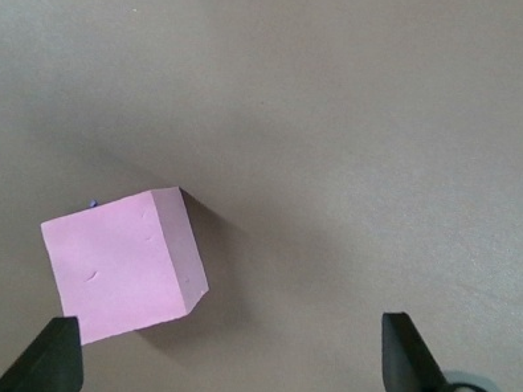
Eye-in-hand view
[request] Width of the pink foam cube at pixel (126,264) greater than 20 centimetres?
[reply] No.
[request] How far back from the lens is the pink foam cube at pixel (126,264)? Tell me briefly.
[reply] From the lens, the pink foam cube at pixel (126,264) is about 0.246 metres away.
